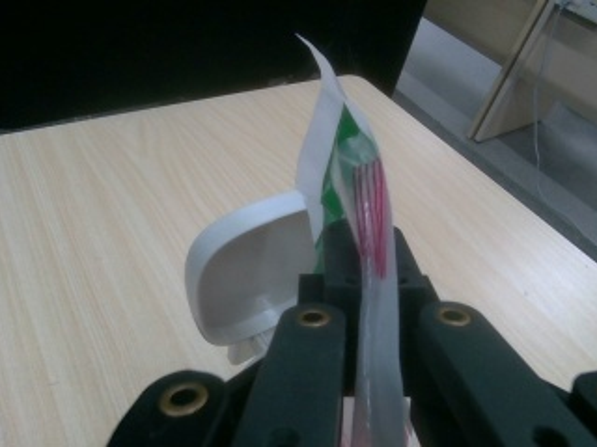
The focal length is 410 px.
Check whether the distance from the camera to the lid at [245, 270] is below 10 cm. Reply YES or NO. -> NO
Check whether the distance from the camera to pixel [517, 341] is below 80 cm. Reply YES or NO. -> YES
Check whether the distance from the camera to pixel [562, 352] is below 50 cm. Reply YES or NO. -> YES
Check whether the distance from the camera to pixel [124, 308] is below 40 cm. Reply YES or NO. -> YES
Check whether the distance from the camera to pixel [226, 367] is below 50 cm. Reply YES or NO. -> YES
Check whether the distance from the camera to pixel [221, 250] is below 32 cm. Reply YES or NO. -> YES
